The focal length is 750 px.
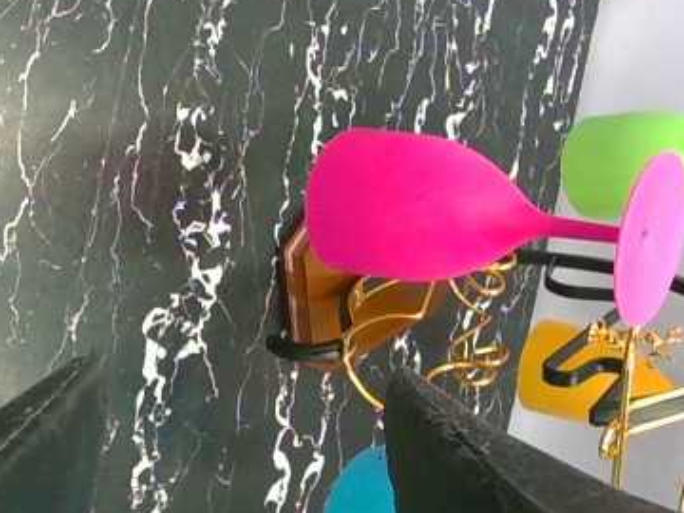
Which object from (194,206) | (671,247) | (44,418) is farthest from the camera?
(194,206)

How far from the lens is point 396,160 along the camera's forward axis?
1.263 feet

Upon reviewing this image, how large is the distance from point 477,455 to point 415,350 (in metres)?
0.620

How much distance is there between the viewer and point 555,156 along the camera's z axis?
869 millimetres

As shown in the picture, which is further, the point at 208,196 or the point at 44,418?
the point at 208,196

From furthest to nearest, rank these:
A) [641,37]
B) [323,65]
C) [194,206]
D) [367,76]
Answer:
[641,37] → [367,76] → [323,65] → [194,206]

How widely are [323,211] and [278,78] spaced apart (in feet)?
0.561

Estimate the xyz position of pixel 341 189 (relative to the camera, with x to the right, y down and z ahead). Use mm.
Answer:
(-1, -35, 391)

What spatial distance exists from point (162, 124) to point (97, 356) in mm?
150

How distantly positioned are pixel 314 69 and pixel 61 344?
10.74 inches

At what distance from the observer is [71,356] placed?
0.431 m

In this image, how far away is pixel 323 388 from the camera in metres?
0.616

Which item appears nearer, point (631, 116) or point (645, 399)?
point (645, 399)

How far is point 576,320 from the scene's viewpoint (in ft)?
2.897

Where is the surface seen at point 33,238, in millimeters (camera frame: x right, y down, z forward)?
(-174, -10, 403)

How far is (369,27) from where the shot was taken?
1.962 ft

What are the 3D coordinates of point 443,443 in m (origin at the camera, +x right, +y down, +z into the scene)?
(0.014, 0.025, 0.103)

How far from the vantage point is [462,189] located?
1.221 ft

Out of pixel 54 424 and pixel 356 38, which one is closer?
pixel 54 424

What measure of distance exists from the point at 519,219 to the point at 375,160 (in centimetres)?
7.7

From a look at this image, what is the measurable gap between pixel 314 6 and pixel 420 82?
14.4cm

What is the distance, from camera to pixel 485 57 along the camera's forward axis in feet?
2.392

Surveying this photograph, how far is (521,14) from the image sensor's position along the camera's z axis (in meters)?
0.769
